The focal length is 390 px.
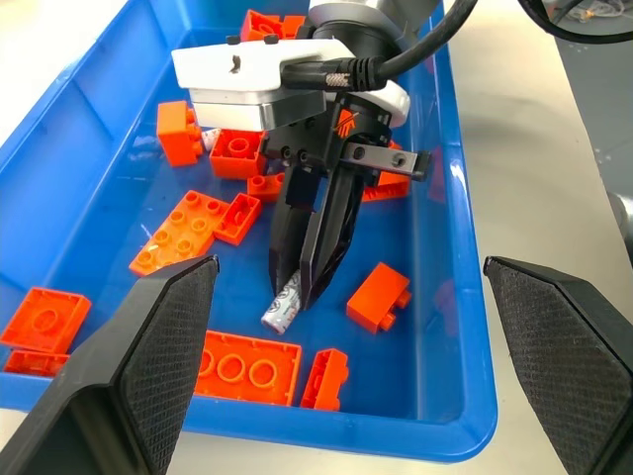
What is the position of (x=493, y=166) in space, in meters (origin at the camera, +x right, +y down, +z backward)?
(0.121, -0.050, -0.263)

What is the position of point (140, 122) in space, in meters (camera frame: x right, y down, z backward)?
(-0.128, -0.087, -0.283)

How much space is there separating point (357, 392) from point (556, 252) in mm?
145

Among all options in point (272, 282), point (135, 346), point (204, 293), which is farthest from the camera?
point (272, 282)

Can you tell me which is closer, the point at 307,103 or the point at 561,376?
the point at 561,376

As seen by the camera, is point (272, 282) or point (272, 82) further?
point (272, 282)

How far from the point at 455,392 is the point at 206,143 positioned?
0.686ft

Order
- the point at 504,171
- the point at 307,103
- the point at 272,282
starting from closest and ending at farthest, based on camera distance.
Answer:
the point at 307,103, the point at 272,282, the point at 504,171

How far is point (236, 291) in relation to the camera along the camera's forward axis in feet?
0.686

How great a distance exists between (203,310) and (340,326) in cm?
11.5

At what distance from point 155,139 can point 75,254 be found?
0.099 meters

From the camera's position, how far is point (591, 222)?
239mm

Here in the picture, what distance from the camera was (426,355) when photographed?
0.581 feet

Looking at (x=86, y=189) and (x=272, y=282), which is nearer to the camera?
(x=272, y=282)

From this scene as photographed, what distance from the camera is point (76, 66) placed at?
0.742 feet

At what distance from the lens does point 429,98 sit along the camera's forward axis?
229 mm

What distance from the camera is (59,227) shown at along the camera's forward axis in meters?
0.218

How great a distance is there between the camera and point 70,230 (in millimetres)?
226

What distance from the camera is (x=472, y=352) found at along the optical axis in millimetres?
134

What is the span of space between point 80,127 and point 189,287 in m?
0.202

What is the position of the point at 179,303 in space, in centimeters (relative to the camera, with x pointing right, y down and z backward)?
(-2.7, 1.2, -7.7)

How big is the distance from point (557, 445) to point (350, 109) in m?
0.143

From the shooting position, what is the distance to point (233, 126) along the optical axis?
0.138m
